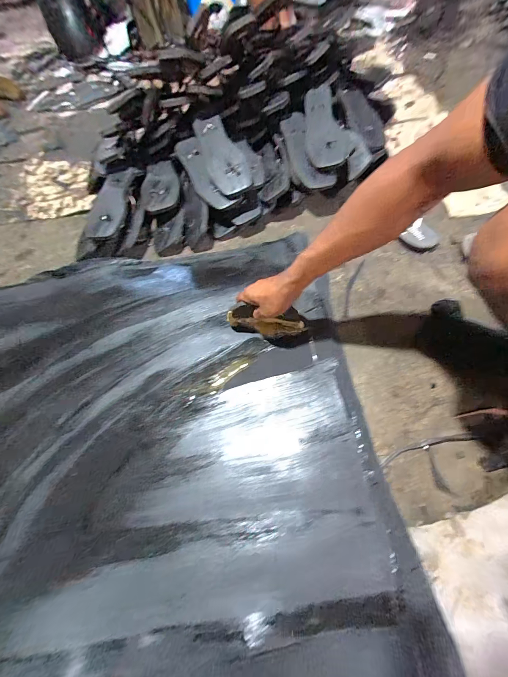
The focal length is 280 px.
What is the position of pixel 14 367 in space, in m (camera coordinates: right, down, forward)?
(-0.486, 0.062, 0.637)

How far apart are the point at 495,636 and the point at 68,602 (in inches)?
21.80

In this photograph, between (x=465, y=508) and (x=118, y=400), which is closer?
(x=465, y=508)

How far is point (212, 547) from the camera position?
0.41 meters

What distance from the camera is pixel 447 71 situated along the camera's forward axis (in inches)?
41.01

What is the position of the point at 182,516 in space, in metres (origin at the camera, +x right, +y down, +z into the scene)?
(-0.104, 0.272, 0.441)

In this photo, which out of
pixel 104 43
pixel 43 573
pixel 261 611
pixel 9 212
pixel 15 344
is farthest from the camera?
pixel 104 43

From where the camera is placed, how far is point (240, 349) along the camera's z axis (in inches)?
22.49

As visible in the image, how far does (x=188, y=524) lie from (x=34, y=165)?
1.19 meters

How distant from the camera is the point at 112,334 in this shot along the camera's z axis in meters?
0.64

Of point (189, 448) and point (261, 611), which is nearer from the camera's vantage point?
point (261, 611)

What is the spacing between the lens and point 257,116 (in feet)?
2.45

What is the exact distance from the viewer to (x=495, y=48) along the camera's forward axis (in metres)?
1.02

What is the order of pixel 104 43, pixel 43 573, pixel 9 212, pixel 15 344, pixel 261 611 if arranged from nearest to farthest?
pixel 261 611, pixel 43 573, pixel 15 344, pixel 9 212, pixel 104 43

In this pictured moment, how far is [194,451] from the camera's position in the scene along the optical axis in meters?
0.49

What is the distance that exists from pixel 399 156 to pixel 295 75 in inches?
22.77

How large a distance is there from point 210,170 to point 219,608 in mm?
830

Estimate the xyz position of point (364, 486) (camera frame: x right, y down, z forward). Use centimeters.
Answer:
(17.6, 23.1, 42.2)

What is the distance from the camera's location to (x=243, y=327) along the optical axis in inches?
23.16

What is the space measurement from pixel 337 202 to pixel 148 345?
609 millimetres

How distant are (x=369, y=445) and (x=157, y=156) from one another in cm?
94.3

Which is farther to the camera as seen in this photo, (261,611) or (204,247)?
(204,247)

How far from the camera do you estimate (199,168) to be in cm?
71.9
